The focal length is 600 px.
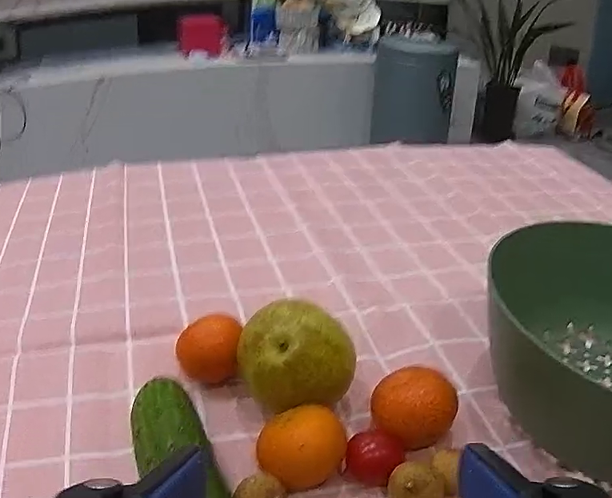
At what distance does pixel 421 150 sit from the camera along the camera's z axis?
731mm

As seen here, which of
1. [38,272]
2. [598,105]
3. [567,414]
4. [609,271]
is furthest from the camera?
[598,105]

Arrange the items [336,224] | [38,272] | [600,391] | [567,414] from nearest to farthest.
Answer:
[600,391], [567,414], [38,272], [336,224]

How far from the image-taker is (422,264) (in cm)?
47.7

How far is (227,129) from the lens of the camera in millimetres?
1792

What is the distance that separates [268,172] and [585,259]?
1.200 feet

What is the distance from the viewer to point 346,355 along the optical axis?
300 mm

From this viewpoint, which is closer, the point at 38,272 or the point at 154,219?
the point at 38,272

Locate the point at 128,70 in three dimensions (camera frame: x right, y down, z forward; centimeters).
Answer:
(-52.0, -53.1, 164.8)

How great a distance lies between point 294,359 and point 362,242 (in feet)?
0.776

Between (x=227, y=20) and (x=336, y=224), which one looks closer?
(x=336, y=224)

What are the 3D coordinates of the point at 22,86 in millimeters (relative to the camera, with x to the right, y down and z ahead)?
(-814, -485, 1544)

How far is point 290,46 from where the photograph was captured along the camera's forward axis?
187.6cm

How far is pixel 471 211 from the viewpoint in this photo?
0.573 metres

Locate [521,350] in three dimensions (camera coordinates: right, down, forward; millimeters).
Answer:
(101, 46, 264)

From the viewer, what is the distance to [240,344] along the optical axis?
30.1cm

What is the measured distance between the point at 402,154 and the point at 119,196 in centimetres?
33.4

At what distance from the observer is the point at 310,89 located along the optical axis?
1.809 m

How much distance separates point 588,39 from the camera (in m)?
2.305

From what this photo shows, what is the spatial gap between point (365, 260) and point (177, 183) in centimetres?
23.9

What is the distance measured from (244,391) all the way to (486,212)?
1.119ft

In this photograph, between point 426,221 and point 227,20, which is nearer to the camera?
point 426,221

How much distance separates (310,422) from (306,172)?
0.415 metres
